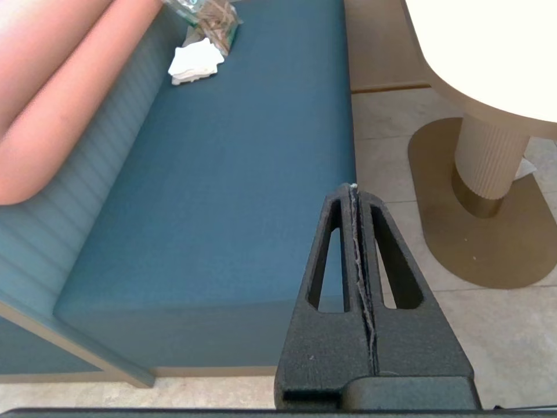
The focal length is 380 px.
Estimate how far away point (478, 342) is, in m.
0.948
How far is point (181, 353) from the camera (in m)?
0.799
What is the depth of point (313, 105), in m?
0.888
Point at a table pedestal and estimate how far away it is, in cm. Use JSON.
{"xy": [492, 234], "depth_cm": 113.4}
